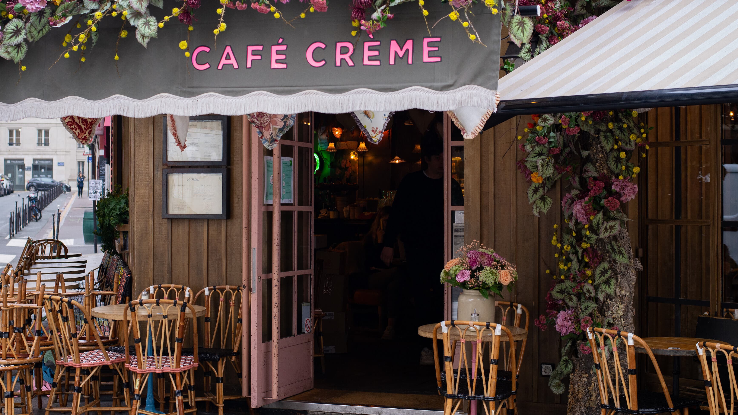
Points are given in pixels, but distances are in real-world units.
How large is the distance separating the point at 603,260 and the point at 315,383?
8.73 ft

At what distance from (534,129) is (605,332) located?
1387 mm

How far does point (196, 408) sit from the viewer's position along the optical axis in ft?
16.7

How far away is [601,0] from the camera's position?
4.33 m

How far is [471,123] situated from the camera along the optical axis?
3714 mm

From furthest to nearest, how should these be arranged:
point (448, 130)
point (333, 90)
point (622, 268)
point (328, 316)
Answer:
point (328, 316)
point (448, 130)
point (622, 268)
point (333, 90)

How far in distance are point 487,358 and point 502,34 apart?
88.7 inches

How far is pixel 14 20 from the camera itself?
3.73 m

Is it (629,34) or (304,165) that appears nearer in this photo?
(629,34)

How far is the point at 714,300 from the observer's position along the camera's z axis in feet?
14.7

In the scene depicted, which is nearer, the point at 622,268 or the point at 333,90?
the point at 333,90

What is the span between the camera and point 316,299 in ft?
21.4

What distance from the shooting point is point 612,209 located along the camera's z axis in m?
4.11

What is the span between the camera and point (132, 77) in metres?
3.58

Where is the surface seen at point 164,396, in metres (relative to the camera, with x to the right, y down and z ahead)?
(-1.48, 1.37, 5.13)

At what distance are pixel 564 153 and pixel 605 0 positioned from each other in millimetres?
986

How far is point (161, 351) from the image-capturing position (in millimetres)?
4448

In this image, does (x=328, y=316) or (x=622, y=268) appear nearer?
(x=622, y=268)

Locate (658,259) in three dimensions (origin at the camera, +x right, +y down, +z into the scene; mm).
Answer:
(1954, 352, 4694)

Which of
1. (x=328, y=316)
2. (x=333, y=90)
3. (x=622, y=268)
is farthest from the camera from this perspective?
(x=328, y=316)

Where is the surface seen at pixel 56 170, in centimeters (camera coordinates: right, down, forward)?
(-2625, -309, 5947)

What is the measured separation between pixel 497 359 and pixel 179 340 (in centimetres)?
204

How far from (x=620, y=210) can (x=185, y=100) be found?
8.52ft
